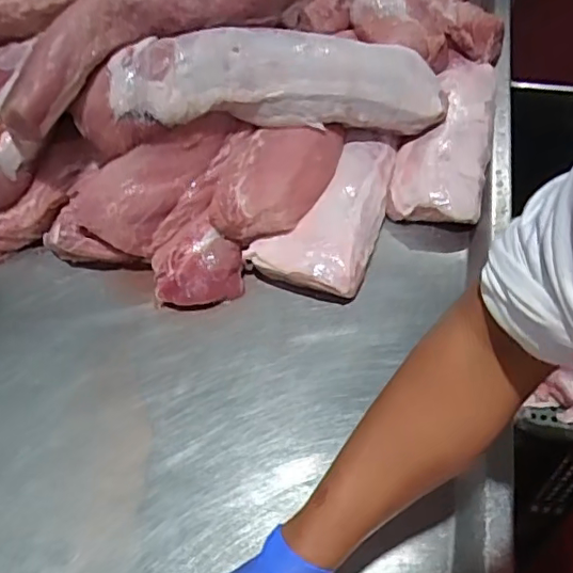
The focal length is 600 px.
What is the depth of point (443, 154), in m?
0.803
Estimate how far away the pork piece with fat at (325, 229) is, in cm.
77.1
